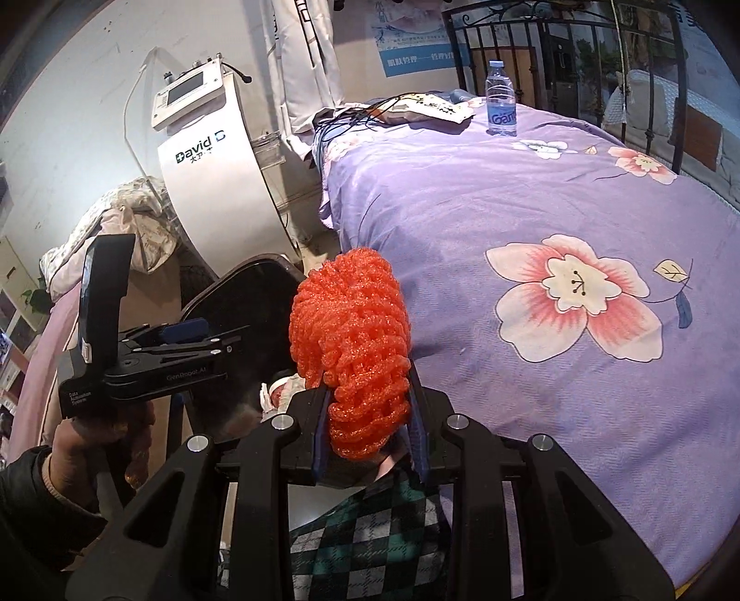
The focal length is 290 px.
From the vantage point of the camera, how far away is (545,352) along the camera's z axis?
15.8 cm

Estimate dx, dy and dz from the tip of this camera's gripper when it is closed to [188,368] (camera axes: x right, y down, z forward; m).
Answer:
(-0.110, 0.005, 0.013)

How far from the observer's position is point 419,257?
26.5 cm

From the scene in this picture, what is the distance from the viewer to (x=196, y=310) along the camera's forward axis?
0.378 metres

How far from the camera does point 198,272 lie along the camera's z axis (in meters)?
1.370

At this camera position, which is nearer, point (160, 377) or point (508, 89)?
point (160, 377)

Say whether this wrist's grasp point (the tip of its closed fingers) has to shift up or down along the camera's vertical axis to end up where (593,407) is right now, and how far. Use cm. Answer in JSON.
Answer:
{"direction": "down", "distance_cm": 2.6}

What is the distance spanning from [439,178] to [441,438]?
1.179ft

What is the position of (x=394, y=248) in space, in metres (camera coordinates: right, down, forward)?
(0.024, -0.054, 0.296)

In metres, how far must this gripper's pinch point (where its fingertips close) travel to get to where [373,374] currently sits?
0.035

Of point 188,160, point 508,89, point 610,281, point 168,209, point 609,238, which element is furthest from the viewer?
point 168,209

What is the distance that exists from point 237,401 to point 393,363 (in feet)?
1.536

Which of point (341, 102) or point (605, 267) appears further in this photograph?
point (341, 102)

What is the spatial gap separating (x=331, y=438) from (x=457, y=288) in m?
0.162

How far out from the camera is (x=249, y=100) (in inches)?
39.38

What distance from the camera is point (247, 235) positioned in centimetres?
97.0

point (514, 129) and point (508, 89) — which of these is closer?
point (508, 89)

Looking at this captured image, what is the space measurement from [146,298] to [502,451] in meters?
1.251

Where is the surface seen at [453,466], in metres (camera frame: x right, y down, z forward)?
(0.021, 0.043, 0.062)

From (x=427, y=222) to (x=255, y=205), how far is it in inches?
31.93

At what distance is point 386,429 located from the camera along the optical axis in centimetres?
9.3

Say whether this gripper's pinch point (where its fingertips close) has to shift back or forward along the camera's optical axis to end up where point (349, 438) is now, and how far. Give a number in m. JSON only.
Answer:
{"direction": "back", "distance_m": 0.040}

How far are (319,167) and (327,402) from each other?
33.69 inches

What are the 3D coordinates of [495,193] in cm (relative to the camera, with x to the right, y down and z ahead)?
(14.6, -12.4, 29.7)

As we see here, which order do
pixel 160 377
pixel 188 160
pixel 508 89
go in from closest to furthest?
1. pixel 160 377
2. pixel 508 89
3. pixel 188 160

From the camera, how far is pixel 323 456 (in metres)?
0.072

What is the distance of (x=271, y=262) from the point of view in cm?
39.8
